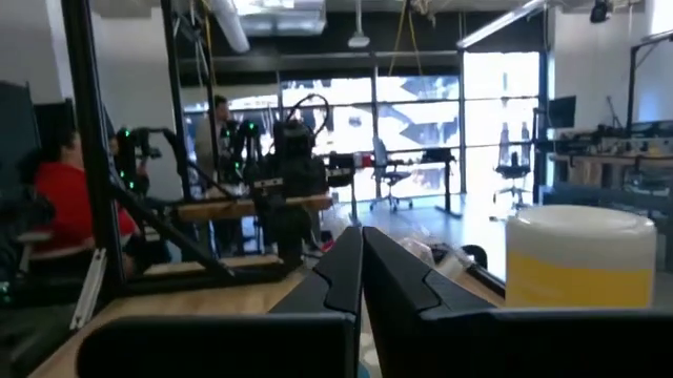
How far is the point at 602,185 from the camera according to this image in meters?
3.15

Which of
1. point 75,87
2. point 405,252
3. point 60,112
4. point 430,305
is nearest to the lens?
point 430,305

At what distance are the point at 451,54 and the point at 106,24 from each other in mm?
3982

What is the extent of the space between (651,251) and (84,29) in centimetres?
85.3

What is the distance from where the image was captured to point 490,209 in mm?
4202

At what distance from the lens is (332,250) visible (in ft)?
0.28

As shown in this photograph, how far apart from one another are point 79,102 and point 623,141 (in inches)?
154.82

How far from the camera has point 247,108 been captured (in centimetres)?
422.1

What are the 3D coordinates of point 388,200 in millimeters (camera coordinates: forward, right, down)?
(4646, 728, 191)

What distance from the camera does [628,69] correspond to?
132.82 inches

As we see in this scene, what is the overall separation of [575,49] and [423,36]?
1782 mm

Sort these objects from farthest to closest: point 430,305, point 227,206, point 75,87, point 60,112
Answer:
point 60,112 → point 227,206 → point 75,87 → point 430,305

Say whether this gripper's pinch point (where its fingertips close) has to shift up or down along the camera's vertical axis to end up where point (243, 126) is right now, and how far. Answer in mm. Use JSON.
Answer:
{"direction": "up", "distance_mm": 336}

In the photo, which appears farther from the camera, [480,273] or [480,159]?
[480,159]

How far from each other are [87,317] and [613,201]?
3659 mm

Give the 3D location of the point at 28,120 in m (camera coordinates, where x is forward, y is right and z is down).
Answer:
(2.845, -2.561, -0.549)

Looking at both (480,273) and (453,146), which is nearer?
(480,273)

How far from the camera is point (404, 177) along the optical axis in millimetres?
4523

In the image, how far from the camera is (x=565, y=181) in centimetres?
348.6

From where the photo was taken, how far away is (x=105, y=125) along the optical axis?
661 mm

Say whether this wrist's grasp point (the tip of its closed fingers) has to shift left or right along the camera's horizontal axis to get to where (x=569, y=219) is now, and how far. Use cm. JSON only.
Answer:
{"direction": "right", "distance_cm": 18.3}

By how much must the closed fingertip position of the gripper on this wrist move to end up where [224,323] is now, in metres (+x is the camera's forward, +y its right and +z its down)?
(-0.075, -0.022, -0.005)

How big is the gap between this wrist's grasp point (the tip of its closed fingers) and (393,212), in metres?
4.53

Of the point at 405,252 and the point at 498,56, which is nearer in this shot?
the point at 405,252

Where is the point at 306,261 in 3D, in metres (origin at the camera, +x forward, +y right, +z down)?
(0.754, -0.062, 0.167)

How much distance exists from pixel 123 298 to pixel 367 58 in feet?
14.03

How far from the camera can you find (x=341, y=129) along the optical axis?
14.972 feet
